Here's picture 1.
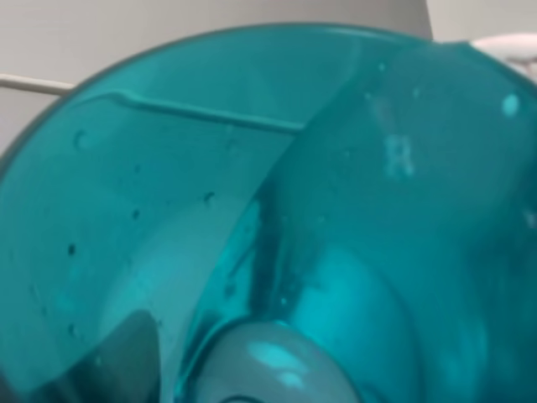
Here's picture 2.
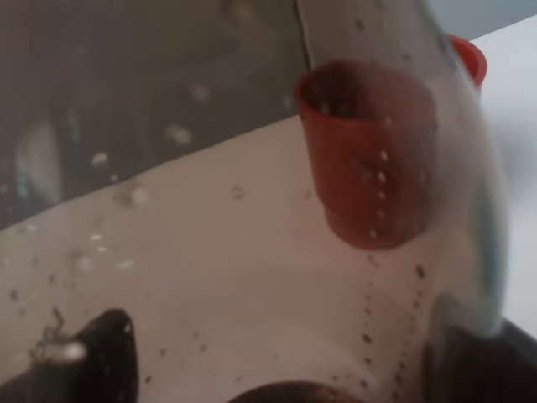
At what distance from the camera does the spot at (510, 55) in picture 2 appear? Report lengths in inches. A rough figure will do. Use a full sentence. The spot at (510, 55) in picture 2 lies at roughly 15 inches from the camera.
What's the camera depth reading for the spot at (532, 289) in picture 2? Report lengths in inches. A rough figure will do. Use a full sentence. The camera is separated from the spot at (532, 289) in picture 2 by 9 inches.
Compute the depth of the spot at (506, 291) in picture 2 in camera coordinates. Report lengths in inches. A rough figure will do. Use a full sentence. The spot at (506, 291) in picture 2 has a depth from the camera of 9 inches.
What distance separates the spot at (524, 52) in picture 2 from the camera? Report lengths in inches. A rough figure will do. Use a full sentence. The spot at (524, 52) in picture 2 appears at a camera distance of 15 inches.
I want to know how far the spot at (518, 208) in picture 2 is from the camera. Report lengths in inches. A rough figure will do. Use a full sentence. From where the picture was taken, the spot at (518, 208) in picture 2 is about 10 inches away.
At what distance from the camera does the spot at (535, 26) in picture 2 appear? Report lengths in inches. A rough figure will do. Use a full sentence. The z-distance from the camera to the spot at (535, 26) in picture 2 is 16 inches.
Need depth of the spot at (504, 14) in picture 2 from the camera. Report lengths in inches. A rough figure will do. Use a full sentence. The distance from the camera to the spot at (504, 14) in picture 2 is 16 inches.
